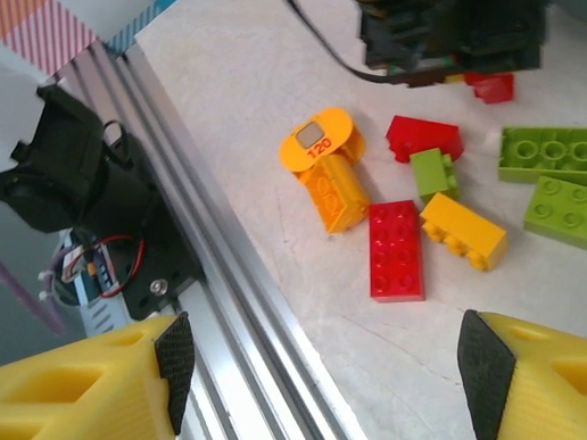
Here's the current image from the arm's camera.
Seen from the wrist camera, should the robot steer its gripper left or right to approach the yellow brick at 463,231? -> Right
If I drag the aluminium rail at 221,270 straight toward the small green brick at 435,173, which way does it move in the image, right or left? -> Right
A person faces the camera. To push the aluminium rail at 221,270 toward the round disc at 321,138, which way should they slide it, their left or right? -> Left
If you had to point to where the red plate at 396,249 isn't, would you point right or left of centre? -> Left
